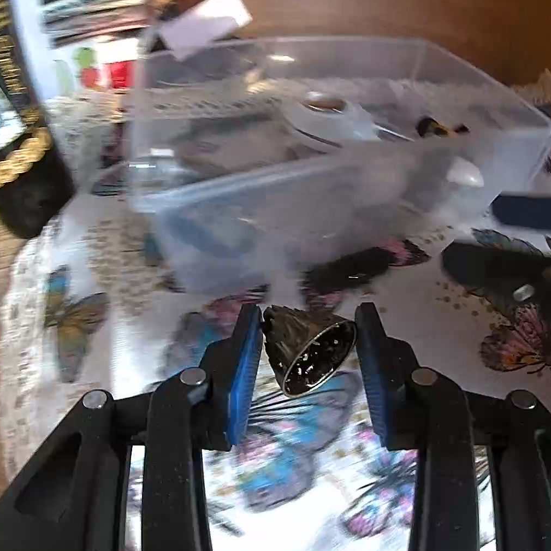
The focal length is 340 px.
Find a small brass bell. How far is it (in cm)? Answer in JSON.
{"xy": [310, 351], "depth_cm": 10.3}
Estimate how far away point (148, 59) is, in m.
0.194
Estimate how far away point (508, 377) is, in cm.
13.6
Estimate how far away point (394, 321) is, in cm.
15.6
